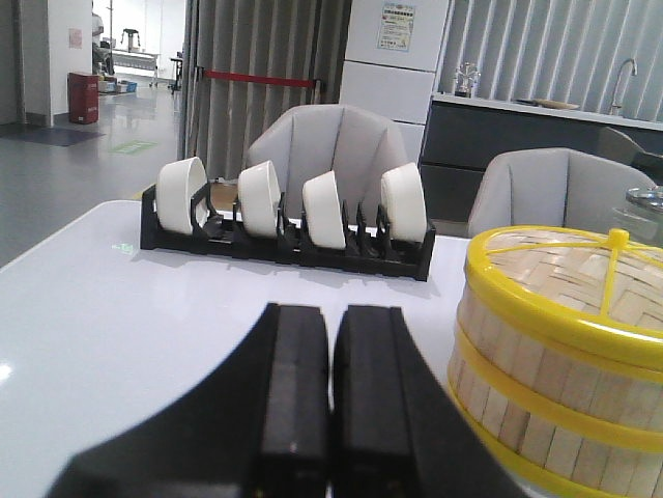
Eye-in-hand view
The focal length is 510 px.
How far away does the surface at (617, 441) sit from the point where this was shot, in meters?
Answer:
0.337 m
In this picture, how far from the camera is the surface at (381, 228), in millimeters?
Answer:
789 mm
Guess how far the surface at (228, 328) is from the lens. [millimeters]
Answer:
537 mm
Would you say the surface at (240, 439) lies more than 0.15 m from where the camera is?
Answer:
no
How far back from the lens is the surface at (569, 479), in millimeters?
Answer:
362 mm
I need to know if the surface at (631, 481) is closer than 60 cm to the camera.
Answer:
yes
